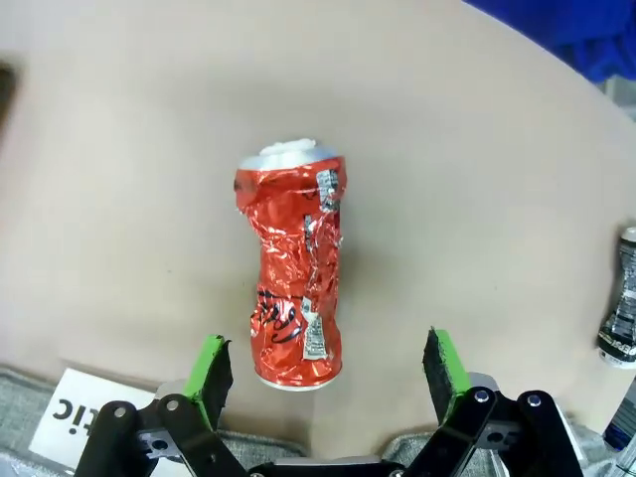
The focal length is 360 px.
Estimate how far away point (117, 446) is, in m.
0.074
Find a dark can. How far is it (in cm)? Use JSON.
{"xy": [622, 314], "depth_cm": 25.1}
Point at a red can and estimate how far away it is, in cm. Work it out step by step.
Position in the image: (294, 269)
Edges: (290, 141), (290, 391)
Apparent size = 391 − 141 = 250 px
Real size ≈ 12.8 cm
Distance = focal length × real size / apparent size = 360 × 12.8 / 250 = 18.4 cm
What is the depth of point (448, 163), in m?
0.218
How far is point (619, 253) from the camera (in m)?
0.265
